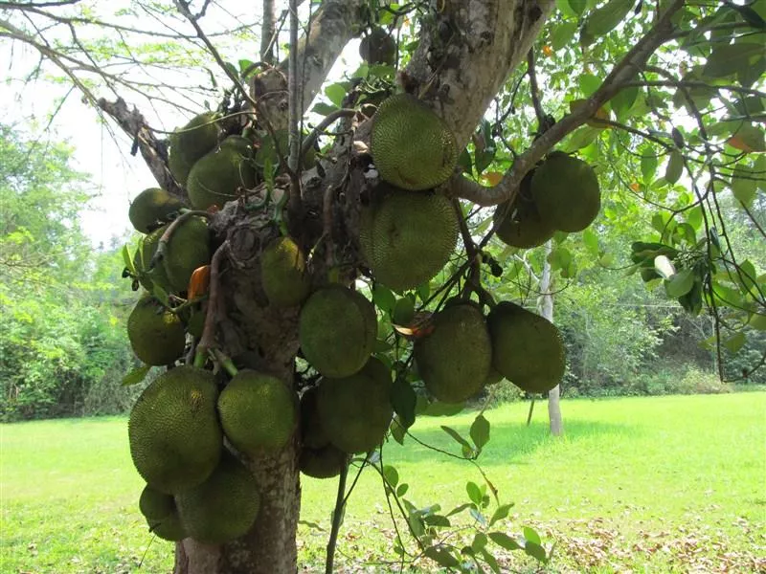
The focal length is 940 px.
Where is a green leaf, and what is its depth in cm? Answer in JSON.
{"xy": [403, 401], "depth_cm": 275.7}
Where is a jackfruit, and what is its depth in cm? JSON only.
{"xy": [176, 430], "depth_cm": 238.6}
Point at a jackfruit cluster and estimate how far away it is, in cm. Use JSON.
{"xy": [550, 202], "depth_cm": 282.3}
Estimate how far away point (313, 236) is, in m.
2.61
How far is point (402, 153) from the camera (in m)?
2.35
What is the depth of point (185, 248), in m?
2.63
